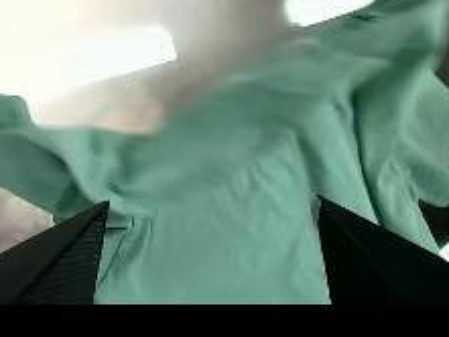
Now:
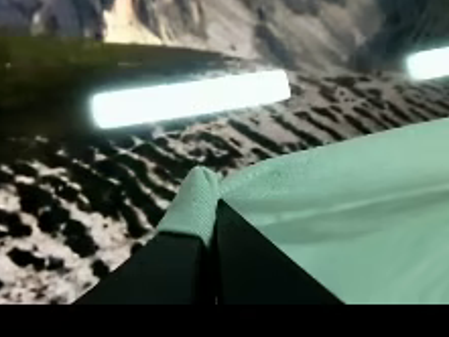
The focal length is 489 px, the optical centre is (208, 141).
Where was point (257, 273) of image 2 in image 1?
on the gripper
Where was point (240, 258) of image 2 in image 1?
on the gripper
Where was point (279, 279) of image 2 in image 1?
on the gripper
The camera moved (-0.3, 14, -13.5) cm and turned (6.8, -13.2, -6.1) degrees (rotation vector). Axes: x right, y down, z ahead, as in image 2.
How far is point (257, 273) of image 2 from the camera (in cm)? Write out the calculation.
Same point in image 1: it moves with the camera, so can't triangulate
Depth ≈ 11.0 cm
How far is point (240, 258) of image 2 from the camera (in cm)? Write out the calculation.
Same point in image 1: it moves with the camera, so can't triangulate
Depth ≈ 11.8 cm
